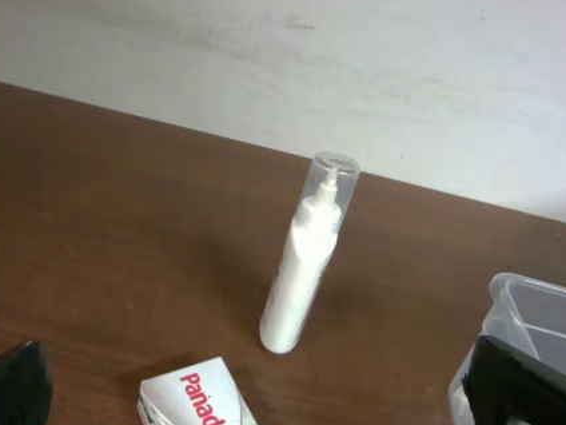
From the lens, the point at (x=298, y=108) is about 604 mm away.
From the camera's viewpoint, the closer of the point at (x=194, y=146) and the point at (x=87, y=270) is the point at (x=87, y=270).
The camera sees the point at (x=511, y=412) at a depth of 83 mm.
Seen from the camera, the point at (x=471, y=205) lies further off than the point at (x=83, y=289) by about 308 mm.
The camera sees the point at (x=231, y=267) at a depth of 383 mm.
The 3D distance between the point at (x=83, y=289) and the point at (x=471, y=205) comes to 524 mm.
